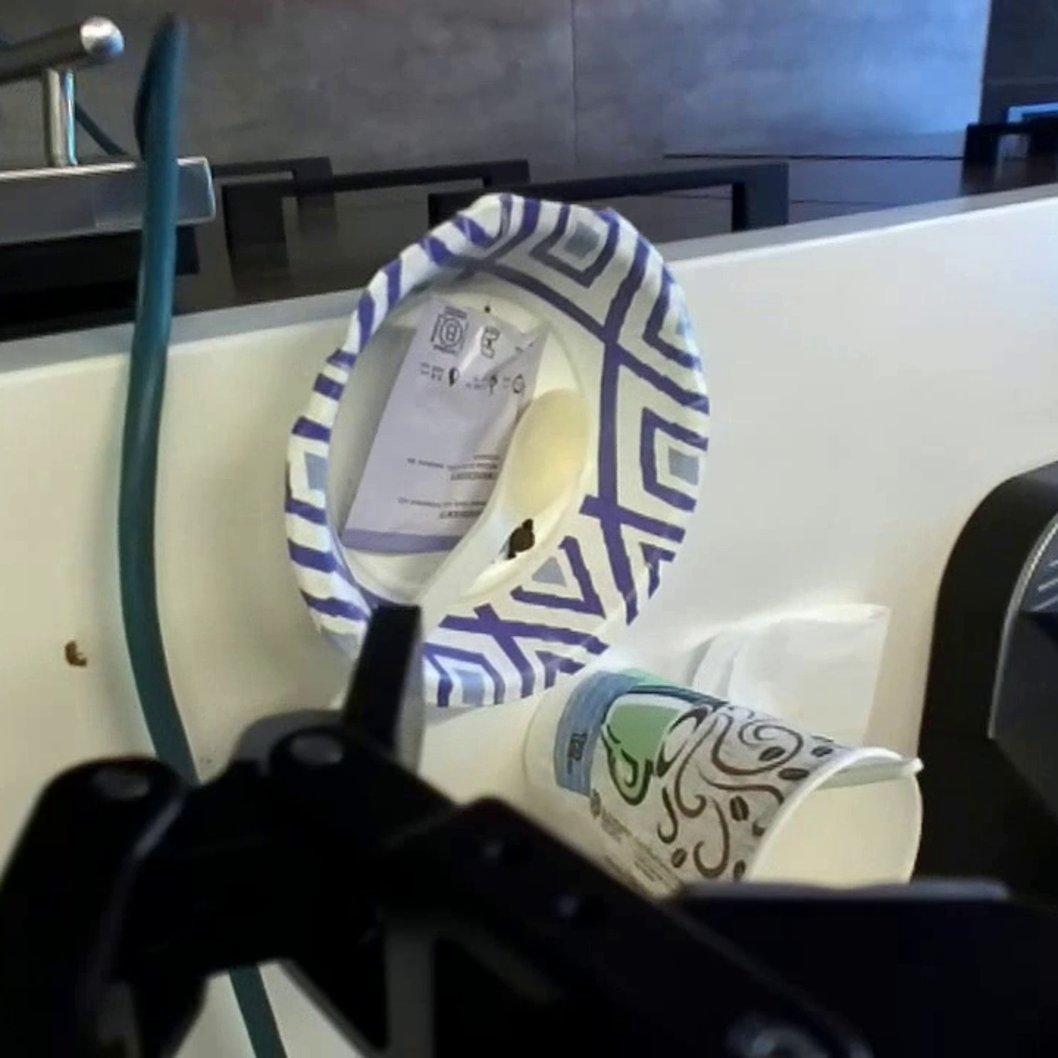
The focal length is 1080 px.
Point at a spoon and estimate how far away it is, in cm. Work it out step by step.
Pixel: (540, 468)
Edges: (465, 593), (578, 396)
Size in the image = sqrt((578 - 465)^2 + (593 - 396)^2) = 227 px
Actual size: about 7.5 cm
Depth = focal length * actual size / size in the image = 1080 * 7.5 / 227 = 35.7 cm
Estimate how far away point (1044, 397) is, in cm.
54.6
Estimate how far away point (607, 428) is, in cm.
35.5
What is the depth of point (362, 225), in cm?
65.3
